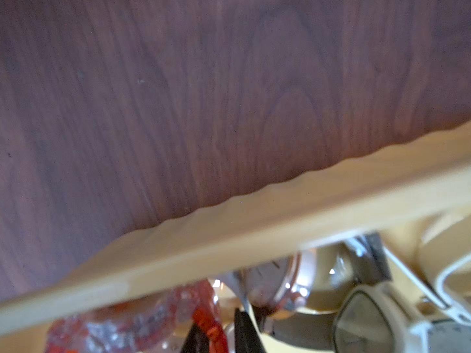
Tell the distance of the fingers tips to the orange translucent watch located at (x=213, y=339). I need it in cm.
1.4 cm

